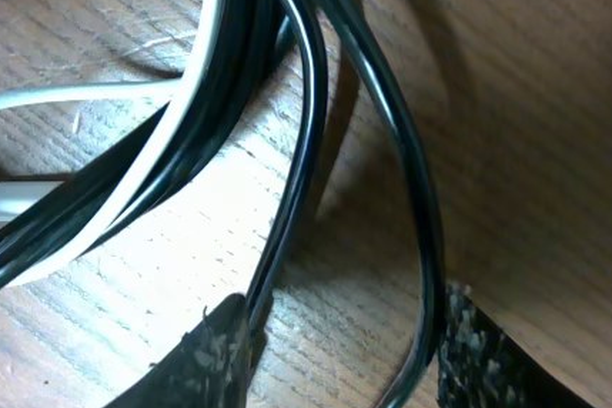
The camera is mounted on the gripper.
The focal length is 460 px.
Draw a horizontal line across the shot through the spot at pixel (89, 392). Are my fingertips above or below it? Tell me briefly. The fingertips appear above the spot at pixel (89, 392) in the shot.
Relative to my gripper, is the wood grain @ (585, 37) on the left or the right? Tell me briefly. Right, I think.
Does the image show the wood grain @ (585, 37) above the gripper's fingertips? Yes.
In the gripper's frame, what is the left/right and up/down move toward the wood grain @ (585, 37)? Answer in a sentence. Move the gripper 45 millimeters to the right and 59 millimeters up.
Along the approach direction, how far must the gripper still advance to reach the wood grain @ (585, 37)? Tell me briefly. Looks like 12 millimeters.
